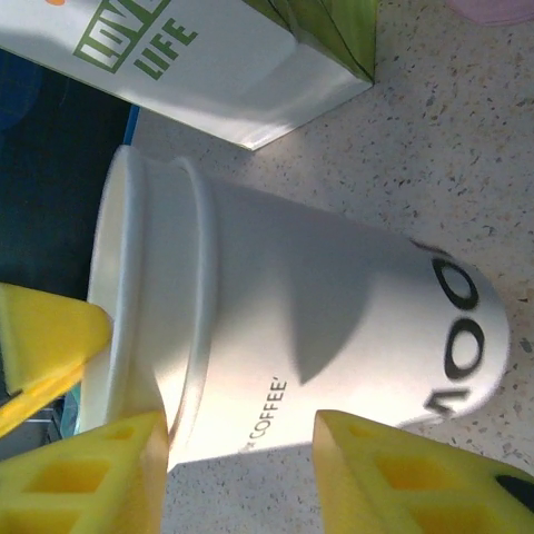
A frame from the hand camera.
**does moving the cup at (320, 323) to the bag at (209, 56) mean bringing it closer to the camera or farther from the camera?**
farther

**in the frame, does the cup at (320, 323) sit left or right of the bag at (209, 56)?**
right

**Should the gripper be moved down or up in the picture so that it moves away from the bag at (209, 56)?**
down

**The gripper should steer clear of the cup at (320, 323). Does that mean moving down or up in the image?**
down

